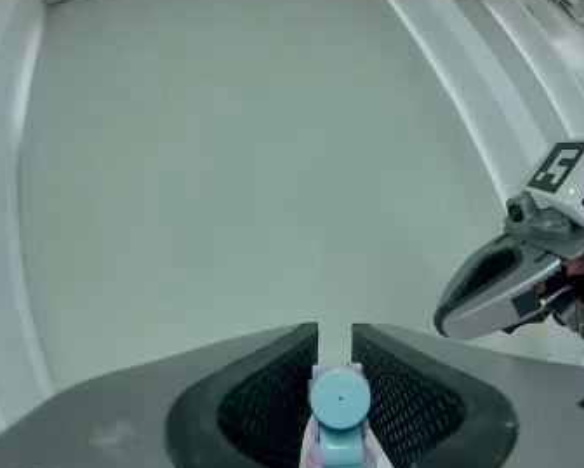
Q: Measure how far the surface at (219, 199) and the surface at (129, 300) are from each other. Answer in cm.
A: 32.3 cm
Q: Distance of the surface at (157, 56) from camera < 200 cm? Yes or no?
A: yes
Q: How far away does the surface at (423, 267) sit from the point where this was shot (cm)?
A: 70.6 cm
